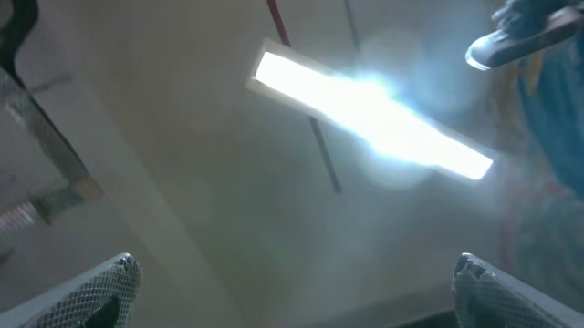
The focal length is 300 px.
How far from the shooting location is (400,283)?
211.2 cm

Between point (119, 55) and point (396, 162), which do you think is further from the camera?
point (396, 162)

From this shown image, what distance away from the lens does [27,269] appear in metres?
2.041

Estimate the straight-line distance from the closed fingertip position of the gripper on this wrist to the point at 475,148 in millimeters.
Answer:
1519

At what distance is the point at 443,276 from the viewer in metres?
2.098

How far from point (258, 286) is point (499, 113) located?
72.79 inches

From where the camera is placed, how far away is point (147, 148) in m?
1.679

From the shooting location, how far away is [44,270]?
2.042m

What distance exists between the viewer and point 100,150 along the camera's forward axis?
167.3 centimetres

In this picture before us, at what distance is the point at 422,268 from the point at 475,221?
18.86 inches

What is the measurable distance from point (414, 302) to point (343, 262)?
675 millimetres

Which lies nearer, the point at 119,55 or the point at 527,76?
the point at 527,76

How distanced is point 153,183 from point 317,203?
3.249 ft

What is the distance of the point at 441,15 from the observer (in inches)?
59.21

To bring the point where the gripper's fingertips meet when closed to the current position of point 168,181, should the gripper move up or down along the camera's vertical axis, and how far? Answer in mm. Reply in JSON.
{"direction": "down", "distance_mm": 67}

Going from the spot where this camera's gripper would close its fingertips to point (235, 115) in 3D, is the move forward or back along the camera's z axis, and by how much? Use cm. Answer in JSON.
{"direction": "forward", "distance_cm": 152.6}

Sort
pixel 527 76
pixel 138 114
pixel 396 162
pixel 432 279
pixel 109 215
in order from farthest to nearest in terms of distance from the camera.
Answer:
pixel 432 279
pixel 109 215
pixel 396 162
pixel 138 114
pixel 527 76

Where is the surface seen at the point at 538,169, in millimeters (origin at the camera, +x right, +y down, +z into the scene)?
(1223, 25, 1457)

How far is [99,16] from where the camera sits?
142.2 centimetres

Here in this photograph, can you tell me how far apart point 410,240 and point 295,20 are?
1.525 m

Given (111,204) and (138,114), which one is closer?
(138,114)

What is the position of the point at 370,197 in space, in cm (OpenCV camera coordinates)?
(47.6, 20.0, 182.8)

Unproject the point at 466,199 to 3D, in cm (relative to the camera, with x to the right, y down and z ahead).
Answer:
(109.0, 22.1, 184.4)

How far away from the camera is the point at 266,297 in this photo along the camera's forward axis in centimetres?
211.9

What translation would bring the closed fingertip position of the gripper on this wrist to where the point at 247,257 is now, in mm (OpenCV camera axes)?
(-300, 587, 1889)

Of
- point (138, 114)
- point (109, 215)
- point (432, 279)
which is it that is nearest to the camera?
point (138, 114)

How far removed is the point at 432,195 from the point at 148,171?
172.5 centimetres
